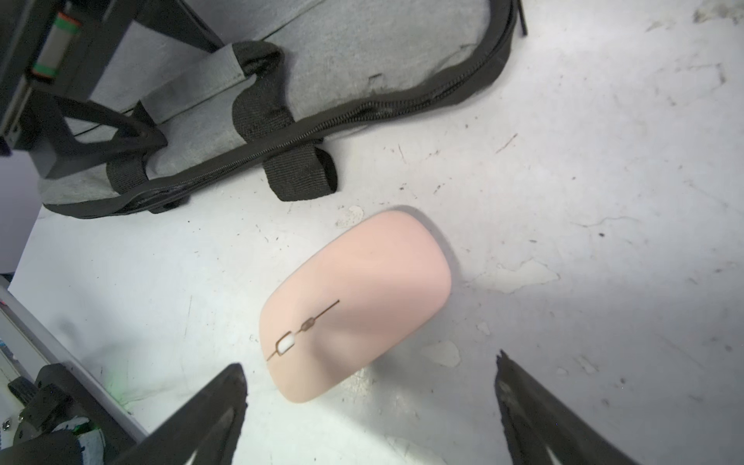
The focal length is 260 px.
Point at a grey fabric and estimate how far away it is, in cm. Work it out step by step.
Pixel: (213, 74)
Opposite edges: (184, 70), (201, 102)
Size in the image = sqrt((201 - 184)^2 + (102 - 70)^2) = 36 px
True size ≈ 2.3 cm
Depth = focal length * true size / size in the image = 260 * 2.3 / 36 = 16.6 cm
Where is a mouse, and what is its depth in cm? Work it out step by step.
Pixel: (370, 288)
Opposite edges: (266, 362), (436, 241)
Size in the image = sqrt((436 - 266)^2 + (362 - 241)^2) = 209 px
True size ≈ 10.8 cm
Depth = focal length * true size / size in the image = 260 * 10.8 / 209 = 13.4 cm
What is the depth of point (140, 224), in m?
0.238
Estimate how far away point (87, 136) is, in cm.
18.4
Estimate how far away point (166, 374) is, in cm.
19.1
